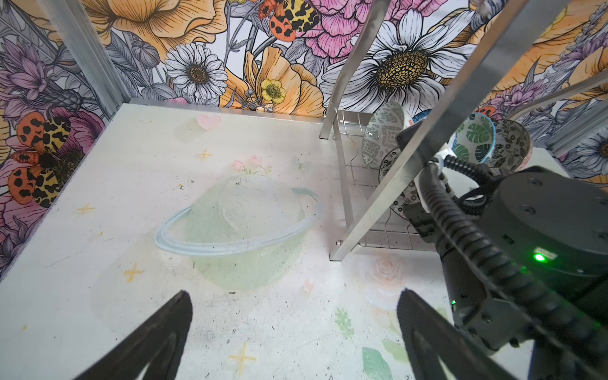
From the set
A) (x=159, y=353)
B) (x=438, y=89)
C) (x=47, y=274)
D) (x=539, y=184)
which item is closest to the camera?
(x=159, y=353)

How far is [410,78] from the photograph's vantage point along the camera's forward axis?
487 mm

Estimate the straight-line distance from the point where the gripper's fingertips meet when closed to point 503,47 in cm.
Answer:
15.4

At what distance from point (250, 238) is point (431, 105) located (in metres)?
0.535

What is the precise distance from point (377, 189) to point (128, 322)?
0.338 metres

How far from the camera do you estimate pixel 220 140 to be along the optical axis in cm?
45.6

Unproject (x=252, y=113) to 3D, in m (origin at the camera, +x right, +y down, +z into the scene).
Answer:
(-0.110, -0.165, 0.541)

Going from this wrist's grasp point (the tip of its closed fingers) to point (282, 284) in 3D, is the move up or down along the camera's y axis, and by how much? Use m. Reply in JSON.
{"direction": "down", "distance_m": 0.090}

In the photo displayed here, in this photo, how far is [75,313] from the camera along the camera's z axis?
0.267m

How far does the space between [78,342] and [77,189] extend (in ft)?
0.722

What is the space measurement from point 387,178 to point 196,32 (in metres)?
0.444

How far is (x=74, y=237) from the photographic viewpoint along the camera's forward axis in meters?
0.314

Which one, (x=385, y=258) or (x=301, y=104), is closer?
(x=385, y=258)

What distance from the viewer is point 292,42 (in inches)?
16.83

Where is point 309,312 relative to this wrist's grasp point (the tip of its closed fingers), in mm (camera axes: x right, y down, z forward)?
(19, 120, 208)

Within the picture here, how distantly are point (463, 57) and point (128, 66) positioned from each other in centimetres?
72.0

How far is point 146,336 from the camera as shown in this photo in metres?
0.066

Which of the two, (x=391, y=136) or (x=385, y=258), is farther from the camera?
(x=391, y=136)

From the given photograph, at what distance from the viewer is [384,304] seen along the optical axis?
320 millimetres

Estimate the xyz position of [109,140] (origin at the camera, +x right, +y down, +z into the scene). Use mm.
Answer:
(-363, -77, 416)

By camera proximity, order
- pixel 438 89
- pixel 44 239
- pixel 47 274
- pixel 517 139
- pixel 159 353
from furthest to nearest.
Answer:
pixel 438 89 > pixel 517 139 > pixel 44 239 > pixel 47 274 > pixel 159 353

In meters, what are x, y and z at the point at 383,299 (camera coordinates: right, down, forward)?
(0.133, 0.166, 0.325)

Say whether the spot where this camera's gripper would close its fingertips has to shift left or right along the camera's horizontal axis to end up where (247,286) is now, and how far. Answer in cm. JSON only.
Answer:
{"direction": "left", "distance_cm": 7.0}

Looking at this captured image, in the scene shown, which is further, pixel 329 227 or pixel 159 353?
pixel 329 227

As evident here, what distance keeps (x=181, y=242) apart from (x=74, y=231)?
155mm

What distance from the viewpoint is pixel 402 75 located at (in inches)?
18.90

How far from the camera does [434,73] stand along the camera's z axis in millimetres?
478
